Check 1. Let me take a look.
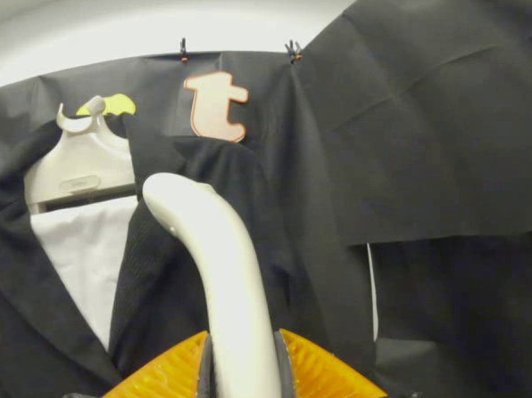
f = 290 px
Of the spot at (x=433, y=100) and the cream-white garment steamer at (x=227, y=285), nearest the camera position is the cream-white garment steamer at (x=227, y=285).
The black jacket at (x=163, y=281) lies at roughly 22.8 centimeters from the camera.
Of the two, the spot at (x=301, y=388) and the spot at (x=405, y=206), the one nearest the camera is the spot at (x=301, y=388).
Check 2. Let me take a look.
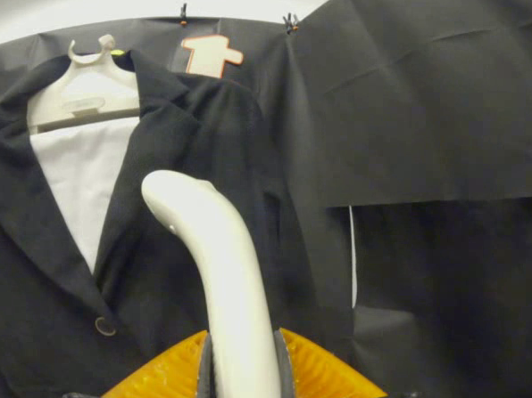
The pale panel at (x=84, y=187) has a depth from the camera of 22.4 centimeters.
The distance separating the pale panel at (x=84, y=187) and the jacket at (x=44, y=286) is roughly 11.0 centimeters.
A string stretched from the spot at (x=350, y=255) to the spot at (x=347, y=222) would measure 12.1 centimeters.
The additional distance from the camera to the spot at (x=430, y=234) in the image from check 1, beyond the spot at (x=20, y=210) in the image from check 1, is 32.0 centimeters.
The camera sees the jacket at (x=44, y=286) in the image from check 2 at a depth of 18.1 centimeters.
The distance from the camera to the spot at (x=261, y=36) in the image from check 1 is 93.3 centimeters.
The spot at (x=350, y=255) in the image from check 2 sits 84.0 centimeters from the camera.
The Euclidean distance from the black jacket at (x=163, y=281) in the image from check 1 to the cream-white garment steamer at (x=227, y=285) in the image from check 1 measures 13.2 centimeters.
